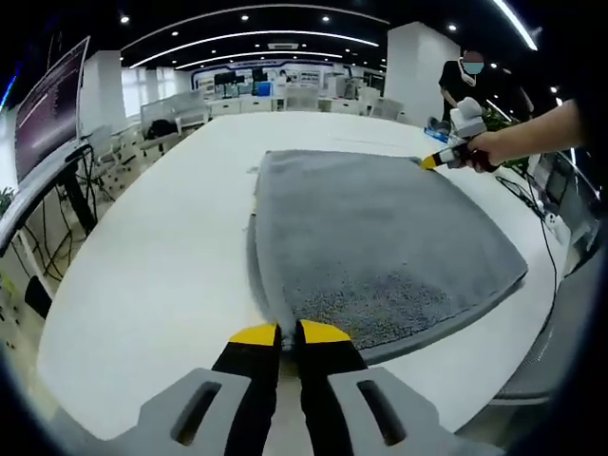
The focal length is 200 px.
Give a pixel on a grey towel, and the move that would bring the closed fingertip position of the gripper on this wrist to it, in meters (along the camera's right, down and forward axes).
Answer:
(381, 237), offset (0.081, -0.043, 0.058)

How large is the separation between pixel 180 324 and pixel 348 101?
2966 mm

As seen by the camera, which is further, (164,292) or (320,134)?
(320,134)

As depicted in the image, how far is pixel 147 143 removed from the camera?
1700 millimetres

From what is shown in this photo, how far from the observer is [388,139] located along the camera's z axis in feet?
1.846

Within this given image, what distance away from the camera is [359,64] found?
13.835 feet

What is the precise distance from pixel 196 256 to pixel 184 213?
0.272 ft

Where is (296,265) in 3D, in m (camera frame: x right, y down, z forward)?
(-0.002, 0.027, 0.154)

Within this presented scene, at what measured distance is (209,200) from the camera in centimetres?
24.3

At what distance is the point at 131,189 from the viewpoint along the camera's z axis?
27.8 cm

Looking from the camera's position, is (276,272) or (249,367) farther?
(276,272)

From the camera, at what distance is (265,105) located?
90.64 inches

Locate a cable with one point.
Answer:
[542, 228]

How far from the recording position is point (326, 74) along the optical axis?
4387mm

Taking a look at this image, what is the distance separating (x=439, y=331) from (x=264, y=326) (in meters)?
0.125

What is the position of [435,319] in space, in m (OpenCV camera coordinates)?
(0.103, 0.067, 0.115)

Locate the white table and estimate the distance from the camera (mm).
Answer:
(152, 256), 165 mm

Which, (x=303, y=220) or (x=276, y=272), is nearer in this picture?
(x=276, y=272)

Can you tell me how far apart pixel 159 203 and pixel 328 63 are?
6.278 m

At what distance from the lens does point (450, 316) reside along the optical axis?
11.6 centimetres

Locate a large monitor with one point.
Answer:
[47, 104]
